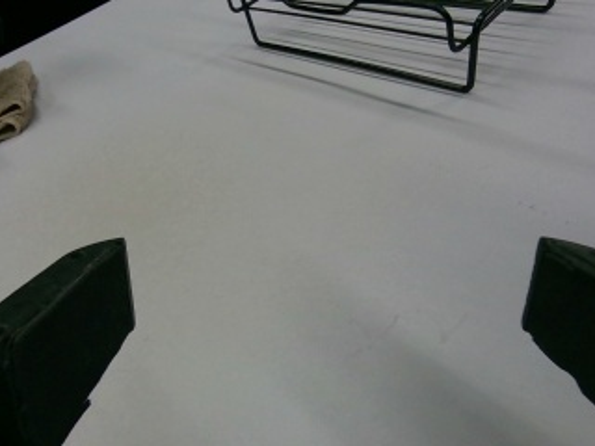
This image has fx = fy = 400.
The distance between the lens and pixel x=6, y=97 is 37.8 centimetres.
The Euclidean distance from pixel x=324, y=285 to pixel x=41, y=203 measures 21.3 centimetres.
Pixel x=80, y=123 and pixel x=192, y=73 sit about 10.5 centimetres from each other.
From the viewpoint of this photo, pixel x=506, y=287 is 15.9 centimetres away.
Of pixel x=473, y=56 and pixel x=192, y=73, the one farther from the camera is pixel x=192, y=73.
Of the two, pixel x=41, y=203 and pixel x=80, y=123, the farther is pixel x=80, y=123.
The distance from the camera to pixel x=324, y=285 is 17.8 centimetres.
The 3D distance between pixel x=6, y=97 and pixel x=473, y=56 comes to 40.7 centimetres.
